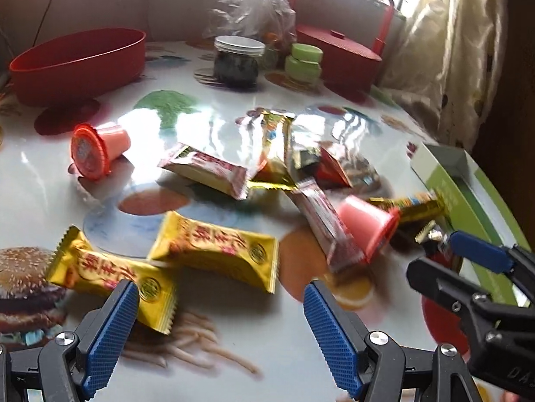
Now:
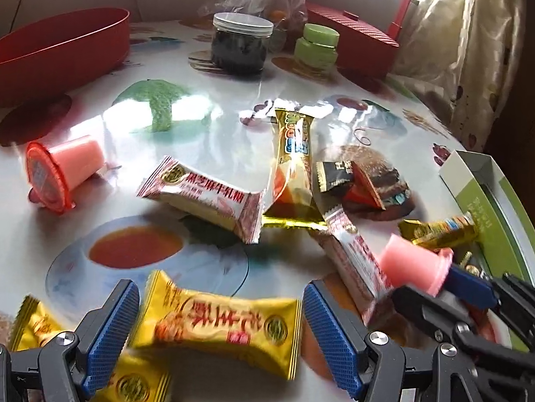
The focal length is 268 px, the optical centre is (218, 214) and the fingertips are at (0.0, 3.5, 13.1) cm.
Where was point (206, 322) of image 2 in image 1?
[205, 239]
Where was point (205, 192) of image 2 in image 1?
[207, 163]
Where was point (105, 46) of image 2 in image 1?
[126, 61]
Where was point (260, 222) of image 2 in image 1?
[246, 185]
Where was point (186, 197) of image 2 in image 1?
[193, 166]
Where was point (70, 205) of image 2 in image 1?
[107, 172]
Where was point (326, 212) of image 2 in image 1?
[300, 181]
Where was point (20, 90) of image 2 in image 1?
[54, 93]
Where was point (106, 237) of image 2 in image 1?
[132, 196]
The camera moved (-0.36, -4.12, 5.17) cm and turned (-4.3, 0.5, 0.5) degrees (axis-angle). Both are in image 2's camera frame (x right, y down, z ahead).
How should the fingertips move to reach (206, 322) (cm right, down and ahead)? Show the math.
Match in image 1: (205, 239)
Lens distortion: small
With the camera's turn undone = (205, 239) rotated by (4.3, -0.5, -0.5) degrees = (203, 219)
Parallax in y = 219 - 322 = -103 px
Pixels from centre = 219 - 214 = 5 px
Depth = (focal length * move down - pixels from centre * move ahead) / parallax = (268 * (-4.12) - 5 * 5.17) / (-103) = (-1104.16 - 25.85) / (-103) = -1130.01 / (-103) = 11.0 cm
Right of the camera ≈ -0.5 cm
Down from the camera ≈ 4.7 cm
From the fingertips = (right, down, depth) - fingertips = (-0.5, 4.7, 11.0) - (0.0, 3.5, 13.1) = (-0.5, 1.2, -2.1) cm
If I closed now, would that point be between the fingertips? yes
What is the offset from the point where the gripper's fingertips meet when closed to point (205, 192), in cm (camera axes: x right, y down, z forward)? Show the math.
Match in image 1: (207, 163)
Lens distortion: small
With the camera's turn undone = (207, 163) rotated by (4.3, -0.5, -0.5) degrees = (204, 142)
Parallax in y = 142 - 192 = -50 px
Pixels from centre = 142 - 214 = -72 px
Depth = (focal length * move down - pixels from centre * move ahead) / parallax = (268 * (-4.12) - (-72) * 5.17) / (-50) = (-1104.16 - (-372.24)) / (-50) = -731.92 / (-50) = 14.6 cm
Right of the camera = (x - centre x) * depth / focal length = (205 - 218) * 14.6 / 268 = -0.7 cm
Down from the camera = (y - centre y) * depth / focal length = (192 - 214) * 14.6 / 268 = -1.2 cm
From the fingertips = (right, down, depth) - fingertips = (-0.7, -1.2, 14.6) - (0.0, 3.5, 13.1) = (-0.7, -4.7, 1.5) cm
If I closed now, would that point be between the fingertips? no
